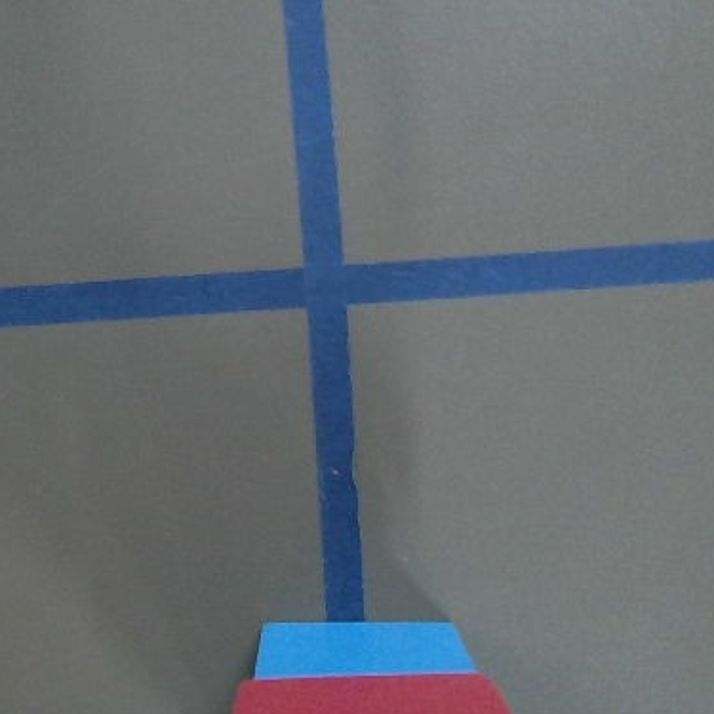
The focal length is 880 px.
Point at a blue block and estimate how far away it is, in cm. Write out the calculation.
Pixel: (357, 644)
Edges: (259, 651), (465, 651)
Apparent size = 465 - 259 = 206 px
True size ≈ 4.8 cm
Depth = focal length · true size / apparent size = 880 · 4.8 / 206 = 20.5 cm
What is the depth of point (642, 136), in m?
0.22
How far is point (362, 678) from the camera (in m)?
0.18
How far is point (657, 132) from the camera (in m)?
0.22
